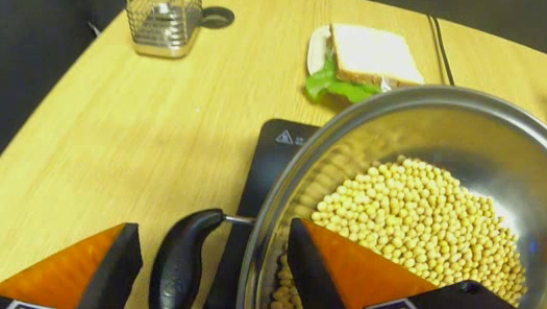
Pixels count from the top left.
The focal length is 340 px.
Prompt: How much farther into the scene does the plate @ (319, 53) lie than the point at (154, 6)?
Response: Looks like 7.6 cm.

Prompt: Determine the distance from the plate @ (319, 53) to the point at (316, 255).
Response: That's roughly 32.0 cm.

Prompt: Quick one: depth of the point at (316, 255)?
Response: Close to 12.8 cm.

